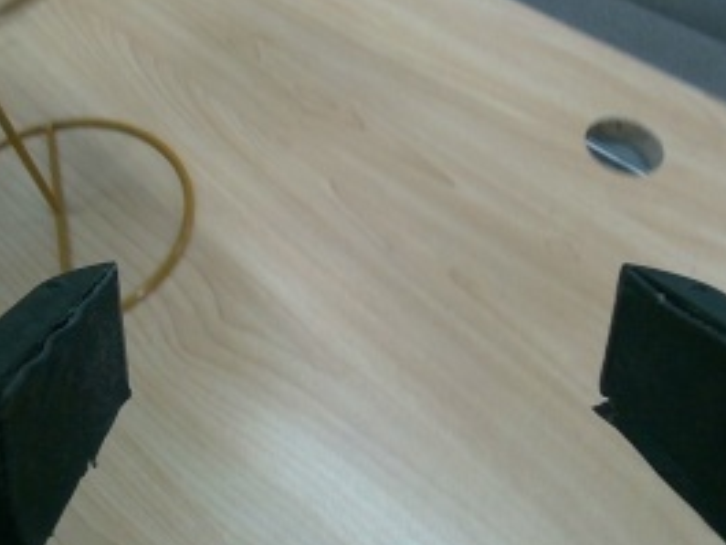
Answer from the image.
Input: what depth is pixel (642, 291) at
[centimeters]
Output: 8.9 cm.
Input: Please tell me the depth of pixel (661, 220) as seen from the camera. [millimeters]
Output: 370 mm.
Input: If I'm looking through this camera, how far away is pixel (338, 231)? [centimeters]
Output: 34.7 cm.
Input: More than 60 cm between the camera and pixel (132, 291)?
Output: Nope.
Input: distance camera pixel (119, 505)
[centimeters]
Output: 26.1 cm.
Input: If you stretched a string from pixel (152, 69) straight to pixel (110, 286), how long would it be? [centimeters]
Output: 36.6 cm.
